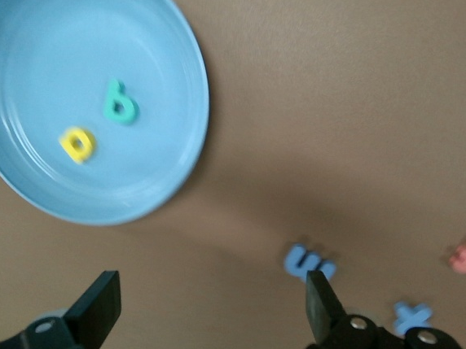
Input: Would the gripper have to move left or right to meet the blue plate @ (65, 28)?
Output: left
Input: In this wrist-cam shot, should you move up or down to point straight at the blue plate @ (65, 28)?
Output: up
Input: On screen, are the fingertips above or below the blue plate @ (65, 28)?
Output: below
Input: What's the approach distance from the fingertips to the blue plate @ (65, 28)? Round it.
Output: 10 centimetres
